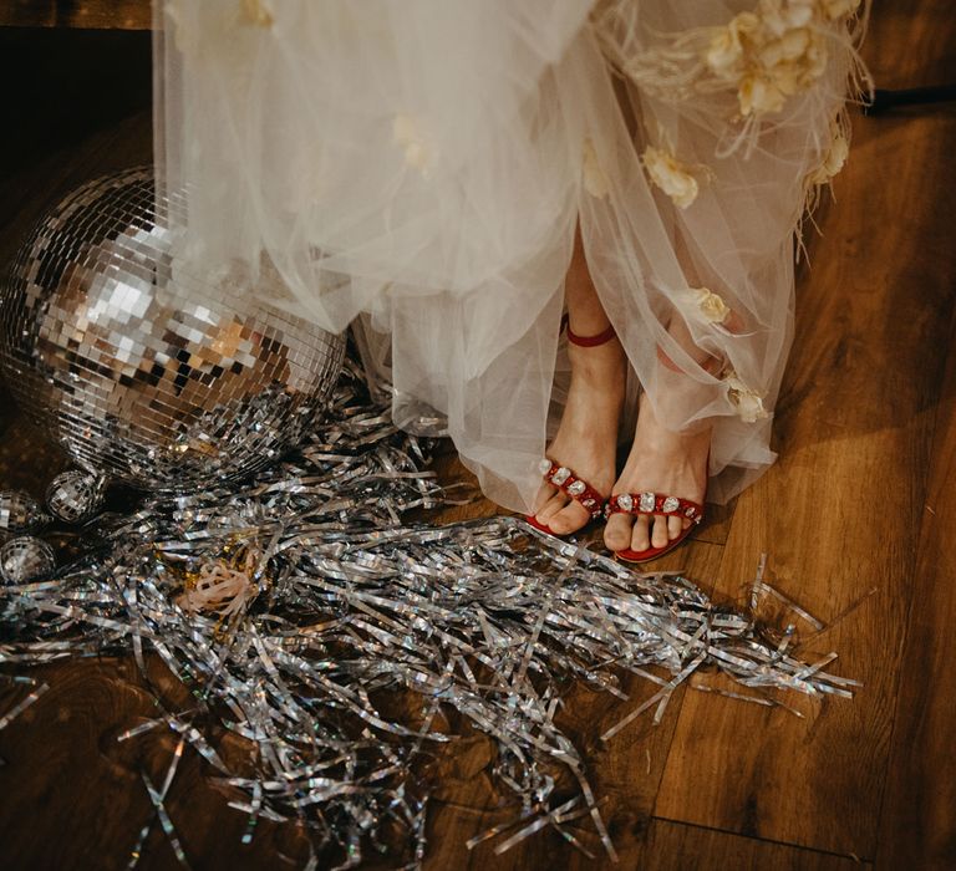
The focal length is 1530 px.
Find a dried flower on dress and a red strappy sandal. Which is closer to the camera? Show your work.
Dried flower on dress: pixel (671, 176), depth: about 118.4 cm
Red strappy sandal: pixel (563, 472), depth: about 139.8 cm
Compare the depths: 118.4 < 139.8
Closer: dried flower on dress
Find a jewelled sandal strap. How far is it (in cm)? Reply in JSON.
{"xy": [655, 505], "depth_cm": 136.5}
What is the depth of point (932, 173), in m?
1.76
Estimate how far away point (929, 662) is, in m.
1.26
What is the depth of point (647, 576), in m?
1.33
